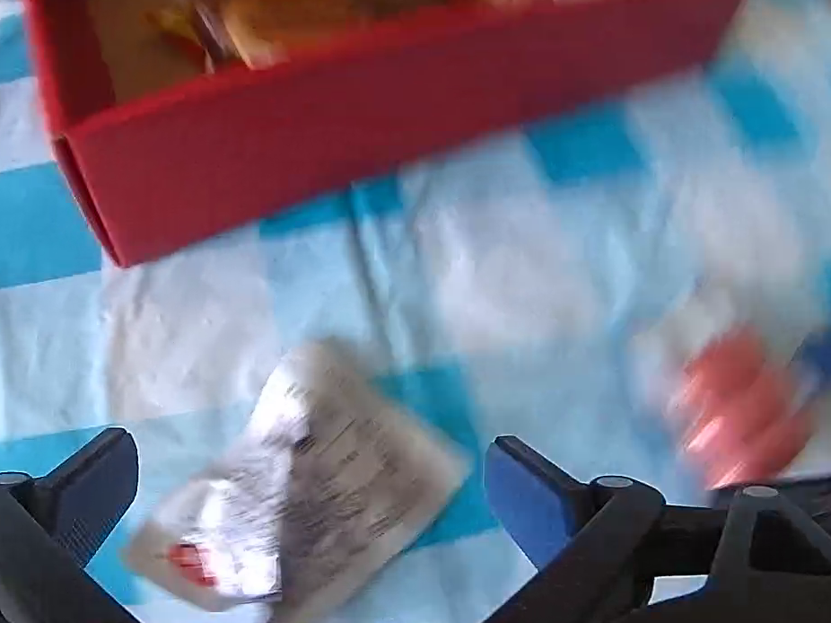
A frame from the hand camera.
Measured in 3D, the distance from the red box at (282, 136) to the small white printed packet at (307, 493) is 104 mm.
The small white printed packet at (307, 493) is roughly 56 mm across.
